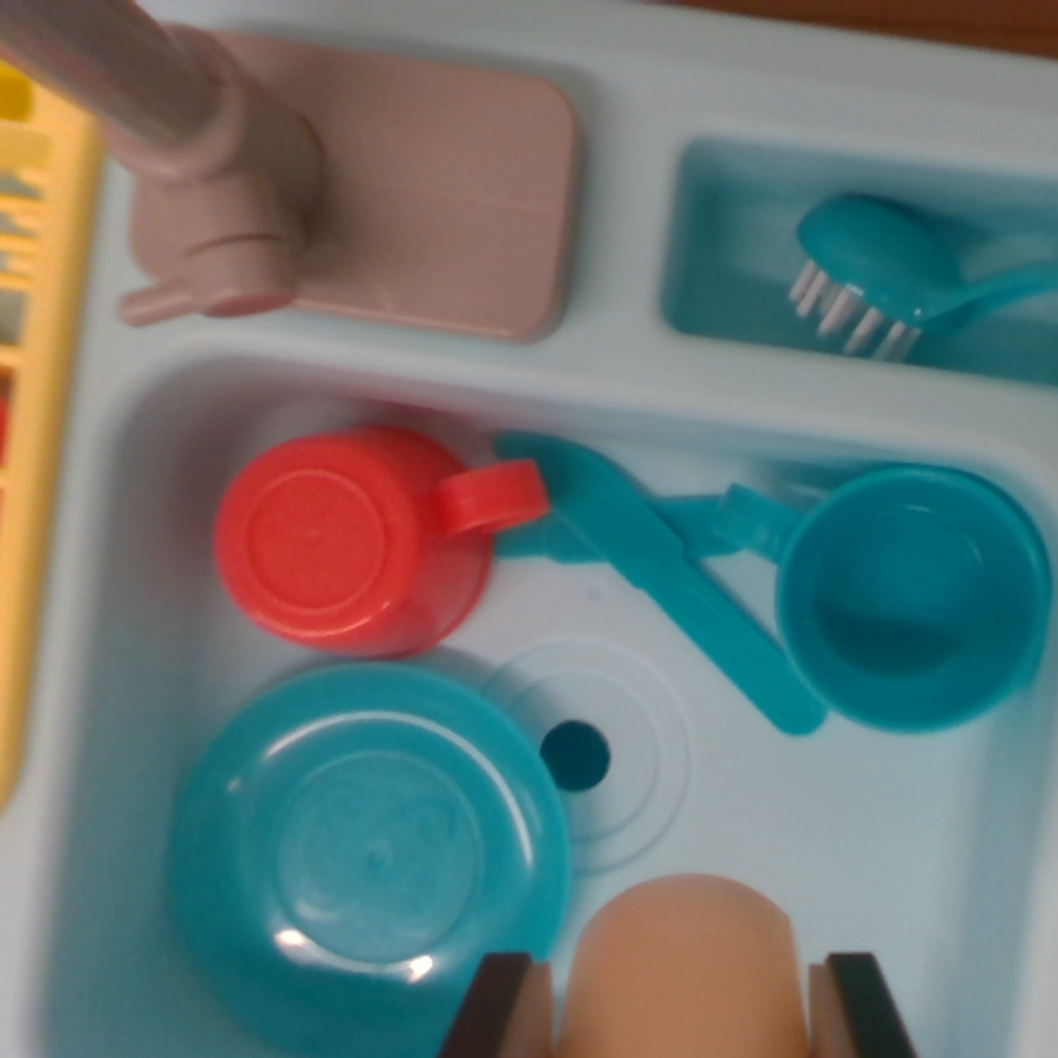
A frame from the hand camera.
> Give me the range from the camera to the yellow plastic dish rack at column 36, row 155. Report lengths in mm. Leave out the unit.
284
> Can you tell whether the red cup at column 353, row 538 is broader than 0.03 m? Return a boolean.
True
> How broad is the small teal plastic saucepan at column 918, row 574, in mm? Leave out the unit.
58
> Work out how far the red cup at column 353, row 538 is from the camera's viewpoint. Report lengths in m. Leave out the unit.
0.294
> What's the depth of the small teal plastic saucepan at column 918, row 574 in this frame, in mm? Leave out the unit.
329
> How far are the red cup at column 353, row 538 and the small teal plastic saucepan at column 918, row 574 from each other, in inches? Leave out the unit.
5.3
